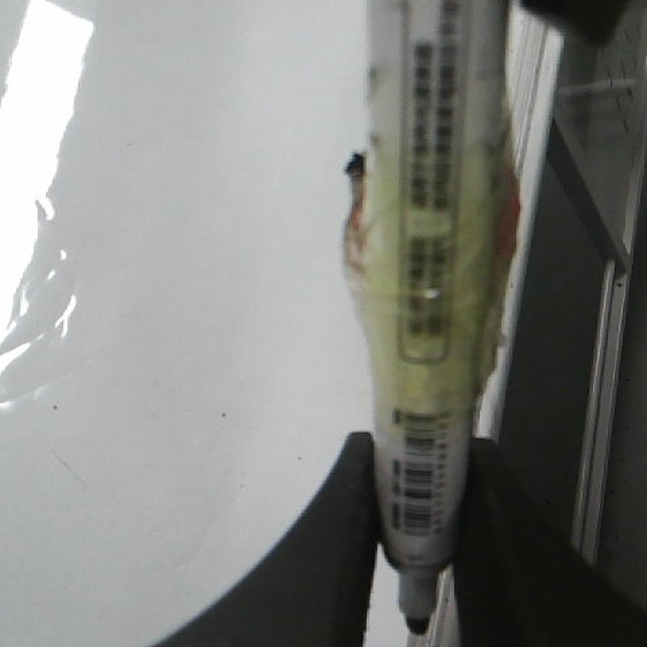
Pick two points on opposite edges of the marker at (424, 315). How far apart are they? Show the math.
Physical size ≈ 1.8 cm
Endpoints: (357, 313), (501, 319)
Size in the image = √((501 − 357)² + (319 − 313)²) = 144 px
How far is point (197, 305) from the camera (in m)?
0.244
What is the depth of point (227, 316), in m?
0.246
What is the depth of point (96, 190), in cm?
24.5
